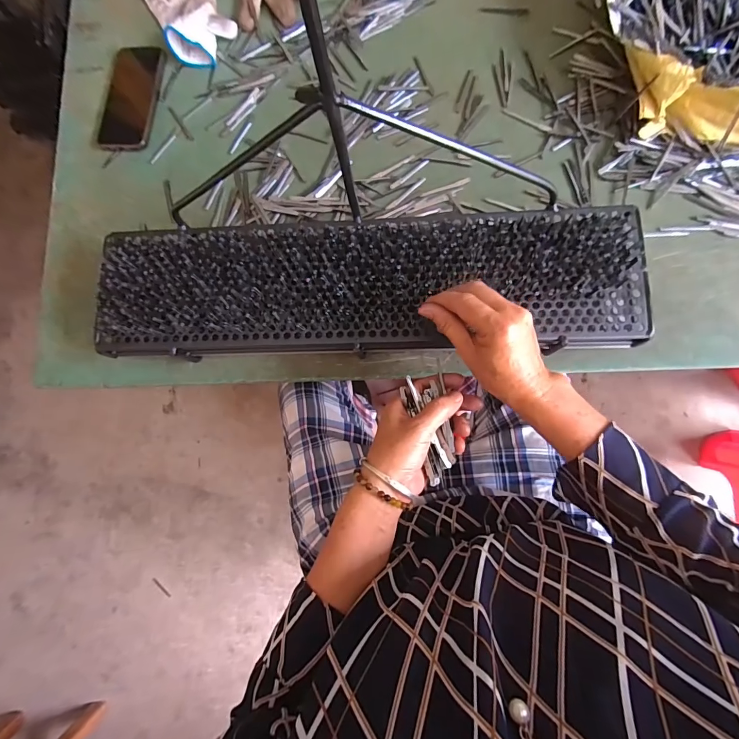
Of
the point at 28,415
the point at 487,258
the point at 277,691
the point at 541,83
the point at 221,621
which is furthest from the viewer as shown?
the point at 28,415

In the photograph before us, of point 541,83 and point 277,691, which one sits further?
point 541,83

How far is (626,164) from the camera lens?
0.469m

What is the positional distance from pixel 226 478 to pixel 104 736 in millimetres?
774

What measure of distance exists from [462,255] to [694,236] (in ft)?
0.998

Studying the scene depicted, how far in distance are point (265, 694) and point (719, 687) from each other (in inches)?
11.51

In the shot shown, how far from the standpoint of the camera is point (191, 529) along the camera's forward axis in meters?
1.099

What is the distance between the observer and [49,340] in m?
0.508

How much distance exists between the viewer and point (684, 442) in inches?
38.82

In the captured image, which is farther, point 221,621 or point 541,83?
point 221,621

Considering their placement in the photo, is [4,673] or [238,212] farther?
[4,673]

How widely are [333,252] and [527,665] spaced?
37.6cm

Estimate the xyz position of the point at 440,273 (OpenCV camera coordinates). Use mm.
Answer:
(74, -101, 395)

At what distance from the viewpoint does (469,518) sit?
399 mm

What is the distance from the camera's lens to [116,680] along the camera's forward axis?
1102 millimetres

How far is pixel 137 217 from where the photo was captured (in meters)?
0.533

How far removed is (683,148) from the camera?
0.466 m

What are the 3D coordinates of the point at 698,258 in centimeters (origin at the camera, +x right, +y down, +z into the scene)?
(39.2, -13.2, 45.0)

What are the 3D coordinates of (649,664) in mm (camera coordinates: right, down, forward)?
(146, 154, 197)

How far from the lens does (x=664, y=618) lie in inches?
8.75

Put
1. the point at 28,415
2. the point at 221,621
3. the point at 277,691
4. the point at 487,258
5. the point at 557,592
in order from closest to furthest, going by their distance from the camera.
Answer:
1. the point at 557,592
2. the point at 277,691
3. the point at 487,258
4. the point at 221,621
5. the point at 28,415

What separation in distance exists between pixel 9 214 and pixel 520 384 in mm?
1770

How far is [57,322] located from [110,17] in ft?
1.632
